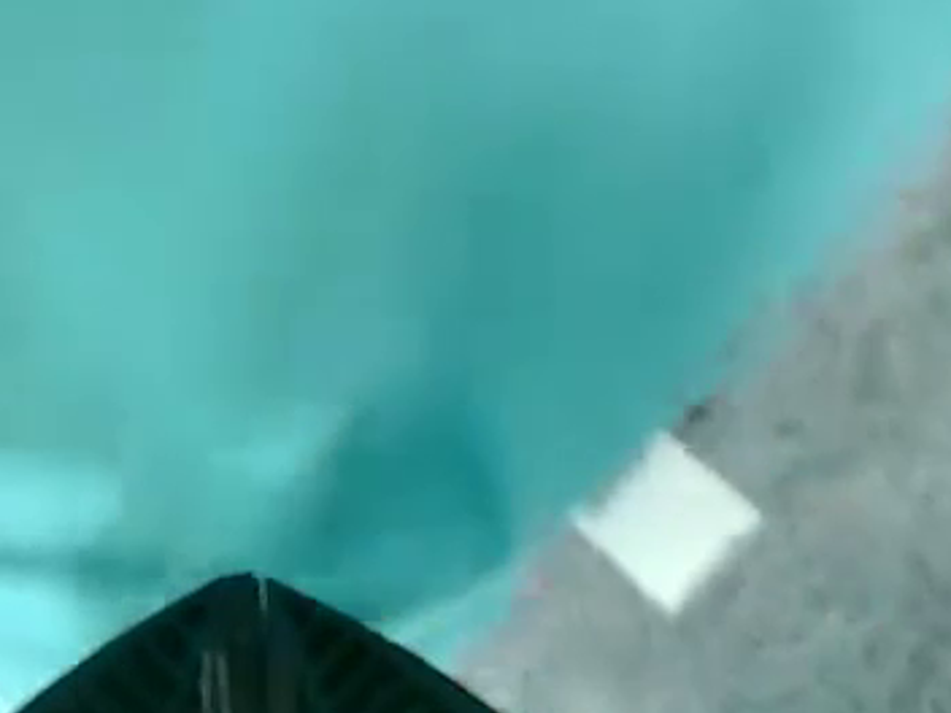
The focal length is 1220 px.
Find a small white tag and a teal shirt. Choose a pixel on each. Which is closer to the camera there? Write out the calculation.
Small white tag: at (663, 519), depth ~ 15.6 cm
Teal shirt: at (152, 109), depth ~ 10.7 cm
Depths: 10.7 < 15.6
Answer: teal shirt
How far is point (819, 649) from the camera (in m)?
0.179
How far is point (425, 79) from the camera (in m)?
0.112
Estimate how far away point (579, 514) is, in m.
0.152
